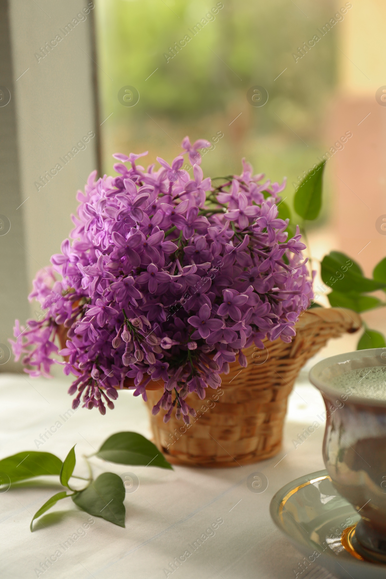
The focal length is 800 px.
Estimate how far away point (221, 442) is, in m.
0.54
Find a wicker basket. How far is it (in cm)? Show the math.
Pixel: (247, 399)
Opposite edges: (170, 462), (351, 311)
Size in pixels = sqrt((351 - 170)**2 + (462 - 311)**2) = 236 px
Actual size ~ 15.9 cm
Depth = focal length * actual size / size in pixels = 800 * 15.9 / 236 = 53.9 cm
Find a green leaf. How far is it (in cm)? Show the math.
Pixel: (132, 450)
Opposite edges: (102, 444), (170, 464)
Size in pixels = sqrt((170 - 102)**2 + (464 - 444)**2) = 71 px
Actual size ~ 4.9 cm
Depth = focal length * actual size / size in pixels = 800 * 4.9 / 71 = 55.2 cm
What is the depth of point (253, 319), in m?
0.47
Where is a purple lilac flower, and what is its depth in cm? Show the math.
Pixel: (165, 283)
Opposite edges: (26, 366), (276, 216)
Size in pixels = sqrt((276 - 26)**2 + (366 - 216)**2) = 292 px
Actual size ~ 17.3 cm
Depth = focal length * actual size / size in pixels = 800 * 17.3 / 292 = 47.4 cm
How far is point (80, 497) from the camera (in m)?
0.50
